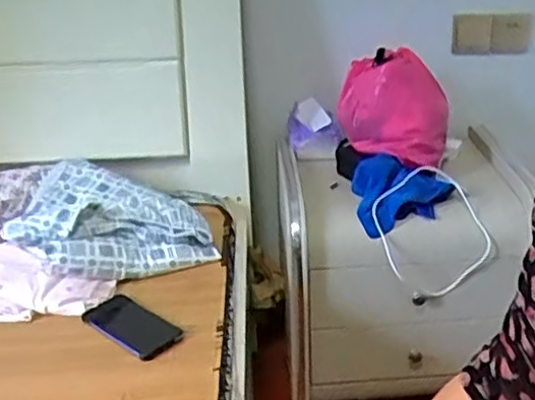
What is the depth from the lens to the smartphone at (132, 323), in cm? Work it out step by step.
Edge pixels: (81, 316), (182, 335)
Real span across the view ≈ 15.3 cm
Apparent span = √((182 - 81)² + (335 - 316)²) = 103 px
Focal length ≈ 690 px
Depth = focal length · real span / apparent span = 690 · 15.3 / 103 = 102.5 cm
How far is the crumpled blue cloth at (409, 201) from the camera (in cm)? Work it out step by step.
Edge pixels: (351, 189), (454, 189)
Real span across the view ≈ 18.7 cm
Apparent span = 454 - 351 = 103 px
Depth = focal length · real span / apparent span = 690 · 18.7 / 103 = 125.3 cm
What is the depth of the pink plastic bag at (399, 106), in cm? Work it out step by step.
Edge pixels: (405, 46), (405, 164)
Real span across the view ≈ 22.6 cm
Apparent span = 164 - 46 = 118 px
Depth = focal length · real span / apparent span = 690 · 22.6 / 118 = 132.2 cm
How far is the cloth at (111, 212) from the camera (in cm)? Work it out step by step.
Edge pixels: (37, 186), (218, 259)
Real span across the view ≈ 34.4 cm
Apparent span = √((218 - 37)² + (259 - 186)²) = 195 px
Depth = focal length · real span / apparent span = 690 · 34.4 / 195 = 121.7 cm
